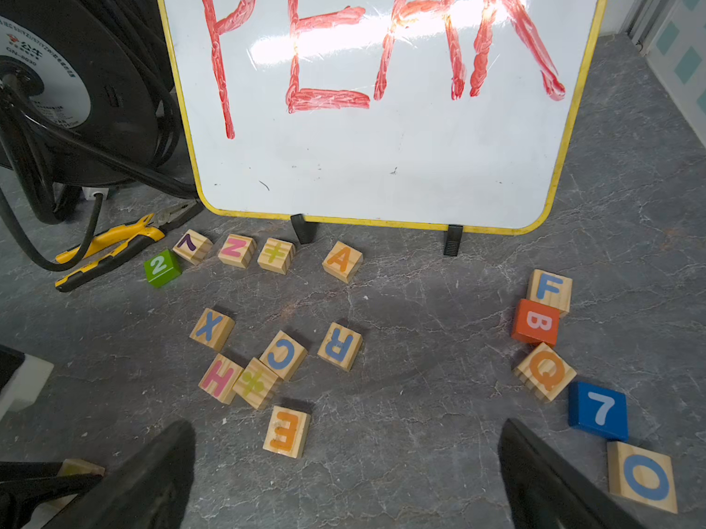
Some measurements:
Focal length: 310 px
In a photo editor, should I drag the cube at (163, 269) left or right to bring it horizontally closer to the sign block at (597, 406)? right
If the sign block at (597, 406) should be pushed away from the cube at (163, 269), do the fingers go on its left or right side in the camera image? left
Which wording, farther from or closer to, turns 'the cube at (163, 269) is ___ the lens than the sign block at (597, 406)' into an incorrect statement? closer to
